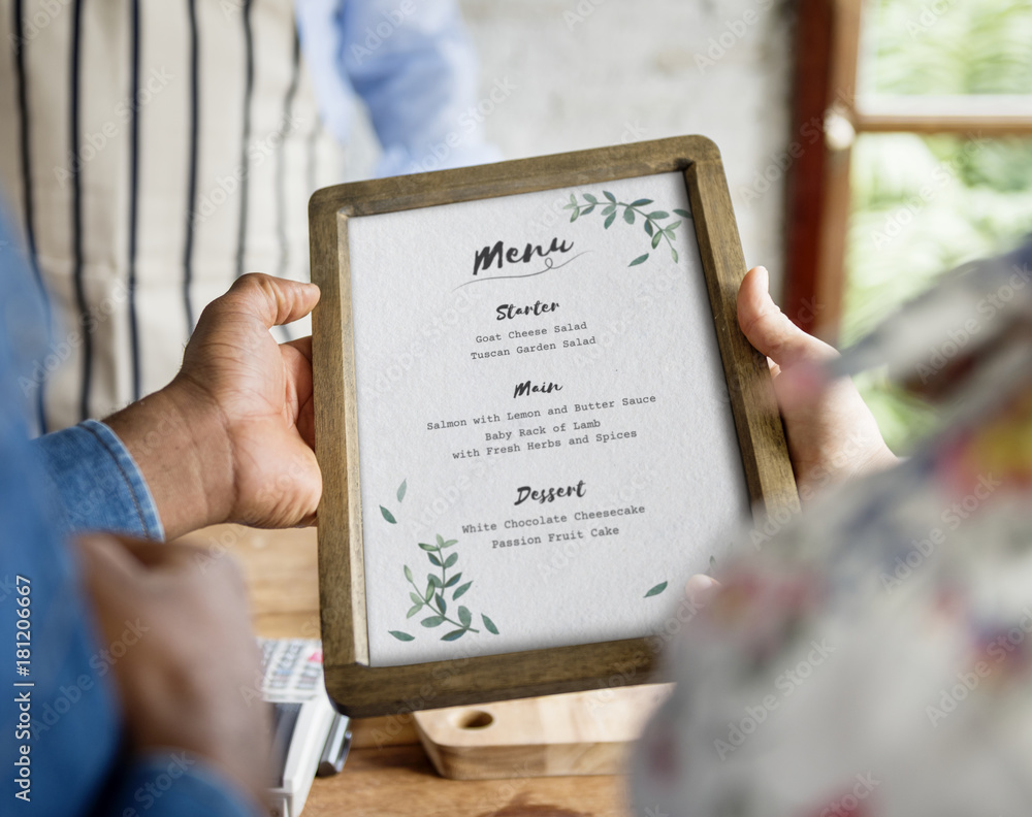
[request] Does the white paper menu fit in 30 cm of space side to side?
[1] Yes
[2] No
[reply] [1] Yes
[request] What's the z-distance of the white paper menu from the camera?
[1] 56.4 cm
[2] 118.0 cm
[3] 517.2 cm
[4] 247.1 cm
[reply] [1] 56.4 cm
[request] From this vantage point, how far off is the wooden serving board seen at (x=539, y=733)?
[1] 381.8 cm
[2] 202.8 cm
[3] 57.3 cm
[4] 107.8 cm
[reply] [3] 57.3 cm
